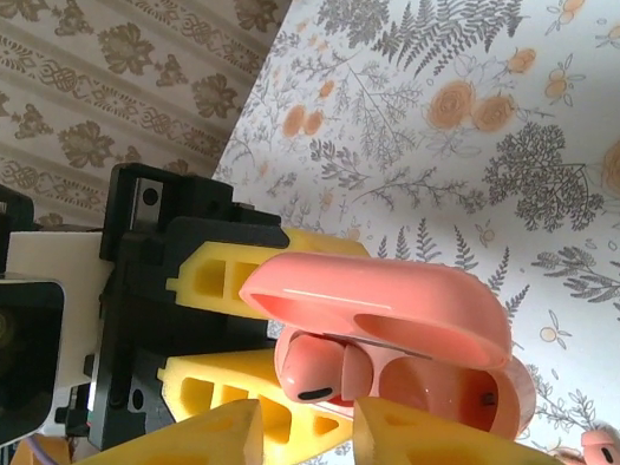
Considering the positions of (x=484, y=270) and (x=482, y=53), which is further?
(x=482, y=53)

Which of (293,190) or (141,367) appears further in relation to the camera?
(293,190)

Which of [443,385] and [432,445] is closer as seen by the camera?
[432,445]

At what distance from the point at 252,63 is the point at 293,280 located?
0.68 meters

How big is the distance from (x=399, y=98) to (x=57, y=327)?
1.156 feet

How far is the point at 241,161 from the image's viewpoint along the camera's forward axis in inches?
23.93

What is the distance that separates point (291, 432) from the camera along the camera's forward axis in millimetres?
118

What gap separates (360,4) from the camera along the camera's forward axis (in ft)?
1.64

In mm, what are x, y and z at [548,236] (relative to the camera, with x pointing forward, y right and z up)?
(273, 141, -3)

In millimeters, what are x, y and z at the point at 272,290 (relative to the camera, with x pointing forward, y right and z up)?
(98, -8, -13)

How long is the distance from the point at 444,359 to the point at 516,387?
0.01 metres

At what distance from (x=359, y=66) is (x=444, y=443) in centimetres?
44.6

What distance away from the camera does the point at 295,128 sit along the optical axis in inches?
20.72

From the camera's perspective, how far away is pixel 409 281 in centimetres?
8.2

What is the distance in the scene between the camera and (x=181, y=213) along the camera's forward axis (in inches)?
6.52

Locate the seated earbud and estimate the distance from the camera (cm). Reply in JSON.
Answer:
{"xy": [318, 373], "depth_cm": 10.3}

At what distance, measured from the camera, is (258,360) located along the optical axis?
137 mm

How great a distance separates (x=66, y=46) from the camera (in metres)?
0.58
